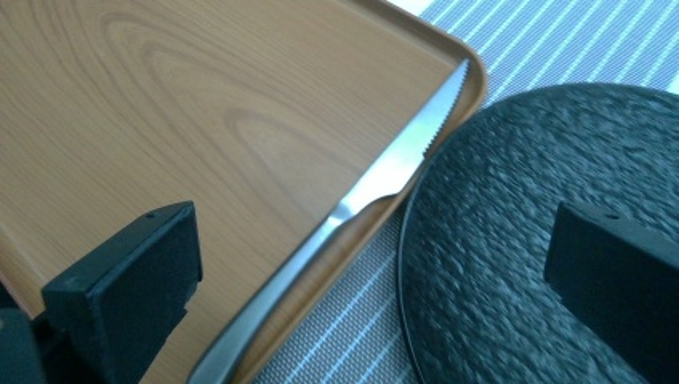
Which is nearer in depth, the steel knife near (361, 199) or pixel (191, 103)?
=> the steel knife near (361, 199)
Which is nearer in depth, pixel (44, 48) or pixel (365, 132)?
=> pixel (365, 132)
distance camera pixel (157, 140)
Use centimeters.
=> 21.1 centimeters
How much distance separates the camera from pixel (522, 74)? Use centimeters.
=> 21.6 centimeters
How far into the scene is pixel (192, 108), counting from the camera? Use centimeters.
=> 21.8 centimeters
